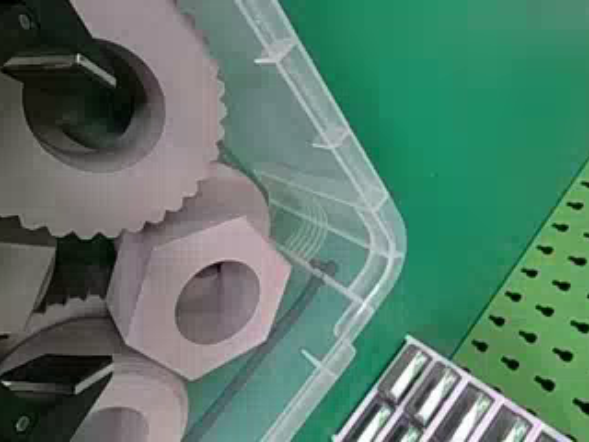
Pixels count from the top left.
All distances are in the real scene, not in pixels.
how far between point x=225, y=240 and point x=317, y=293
Estimated: 8.2 cm.
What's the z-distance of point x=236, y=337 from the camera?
Its depth is about 23.0 cm.
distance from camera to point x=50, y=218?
15.4 cm from the camera.
